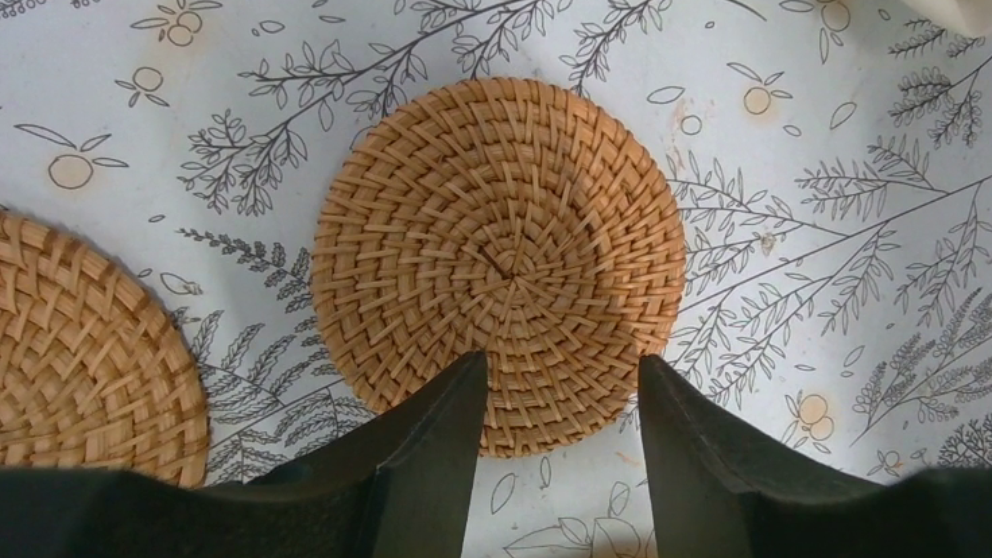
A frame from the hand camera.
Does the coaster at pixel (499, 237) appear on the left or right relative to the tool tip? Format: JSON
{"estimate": "left"}
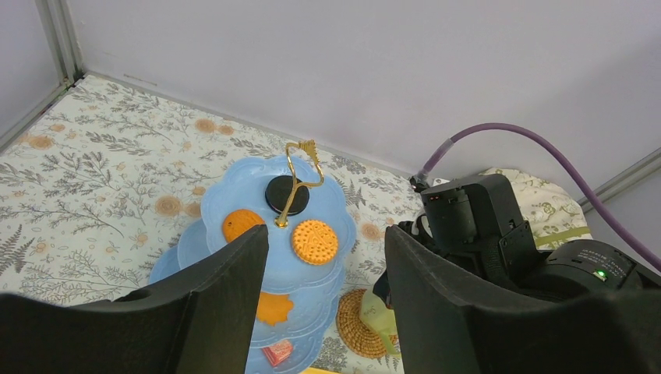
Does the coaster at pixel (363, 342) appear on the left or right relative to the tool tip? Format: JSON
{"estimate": "right"}
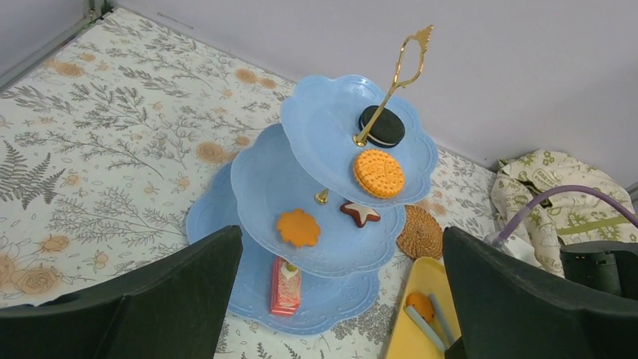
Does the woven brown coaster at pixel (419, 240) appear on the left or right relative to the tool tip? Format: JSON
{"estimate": "right"}
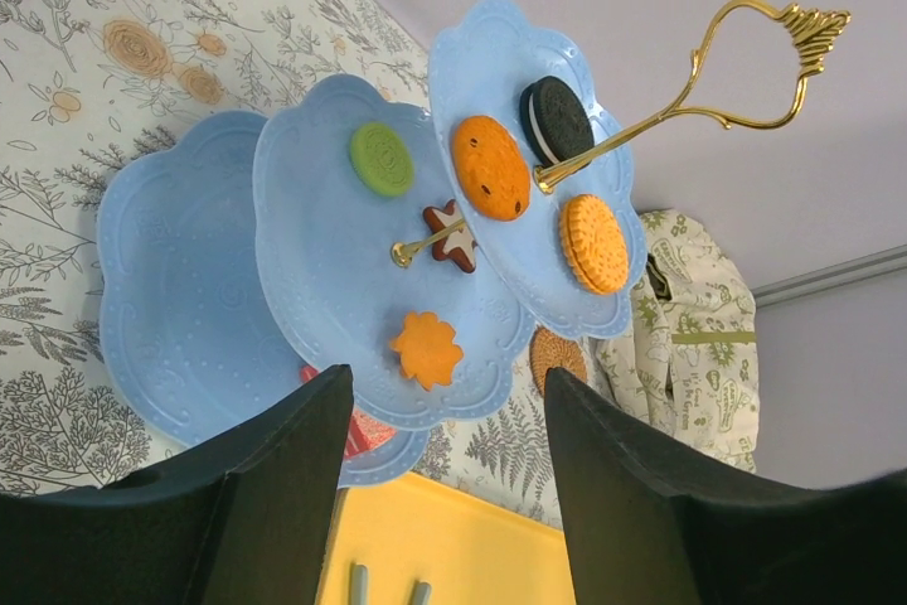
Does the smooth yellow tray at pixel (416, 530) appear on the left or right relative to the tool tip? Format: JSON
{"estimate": "left"}
